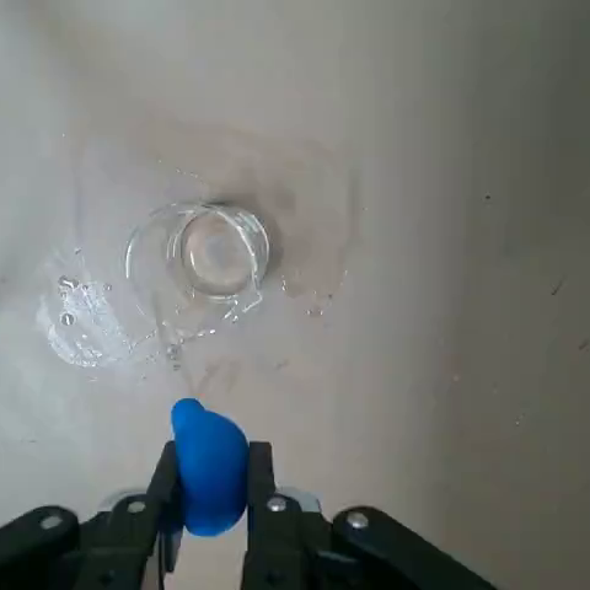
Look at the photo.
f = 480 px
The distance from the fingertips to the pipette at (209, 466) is 26 millimetres.
